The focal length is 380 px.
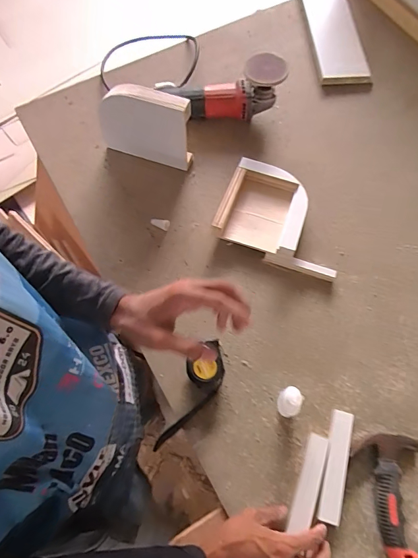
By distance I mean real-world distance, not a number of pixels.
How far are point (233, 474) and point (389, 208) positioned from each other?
55.1 centimetres

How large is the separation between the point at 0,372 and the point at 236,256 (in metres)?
0.447

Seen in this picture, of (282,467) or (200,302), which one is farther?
(282,467)

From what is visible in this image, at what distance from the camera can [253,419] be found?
584 mm

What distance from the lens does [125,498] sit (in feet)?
1.748

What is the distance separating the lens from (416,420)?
0.580 metres

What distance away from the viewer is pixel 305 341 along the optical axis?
632mm

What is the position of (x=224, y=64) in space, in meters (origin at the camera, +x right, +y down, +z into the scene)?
(0.037, -0.508, 0.904)

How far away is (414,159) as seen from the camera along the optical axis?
76.1 centimetres

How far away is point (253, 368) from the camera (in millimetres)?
615

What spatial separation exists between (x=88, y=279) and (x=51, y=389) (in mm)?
137

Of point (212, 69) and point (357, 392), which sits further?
point (212, 69)

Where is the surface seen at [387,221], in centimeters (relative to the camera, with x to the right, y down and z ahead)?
(33.7, -10.9, 72.3)

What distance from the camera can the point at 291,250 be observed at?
0.659 meters

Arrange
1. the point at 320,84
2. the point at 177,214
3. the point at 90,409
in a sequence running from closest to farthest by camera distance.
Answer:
1. the point at 90,409
2. the point at 177,214
3. the point at 320,84

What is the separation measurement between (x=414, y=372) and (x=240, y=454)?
30.4cm

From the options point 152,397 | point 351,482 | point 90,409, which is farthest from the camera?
point 152,397

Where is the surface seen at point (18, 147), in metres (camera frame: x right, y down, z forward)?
(-0.838, -0.577, 1.678)

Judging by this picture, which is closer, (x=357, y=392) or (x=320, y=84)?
(x=357, y=392)

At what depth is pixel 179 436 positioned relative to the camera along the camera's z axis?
1.272 m

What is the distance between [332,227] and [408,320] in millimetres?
210

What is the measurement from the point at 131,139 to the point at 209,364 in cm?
44.7

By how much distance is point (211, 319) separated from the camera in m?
0.632
